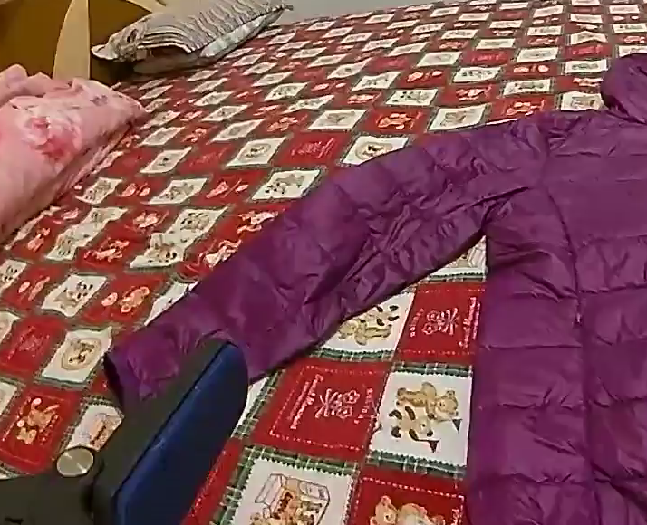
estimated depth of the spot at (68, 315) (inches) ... 23
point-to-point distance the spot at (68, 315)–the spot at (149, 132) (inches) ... 23
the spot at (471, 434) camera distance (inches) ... 14
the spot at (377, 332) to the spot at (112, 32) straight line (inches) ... 59
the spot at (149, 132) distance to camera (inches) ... 42
